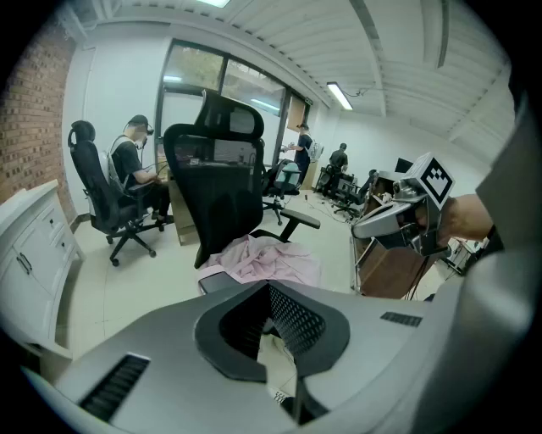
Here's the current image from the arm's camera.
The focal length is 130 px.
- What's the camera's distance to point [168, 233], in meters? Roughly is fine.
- 1.20 meters
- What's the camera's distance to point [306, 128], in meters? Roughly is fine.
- 2.43 meters
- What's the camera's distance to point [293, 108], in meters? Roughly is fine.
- 2.67 meters
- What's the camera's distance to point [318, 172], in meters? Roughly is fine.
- 3.86 meters
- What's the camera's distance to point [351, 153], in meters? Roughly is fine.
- 3.12 meters
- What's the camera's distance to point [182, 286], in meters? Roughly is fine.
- 0.79 meters
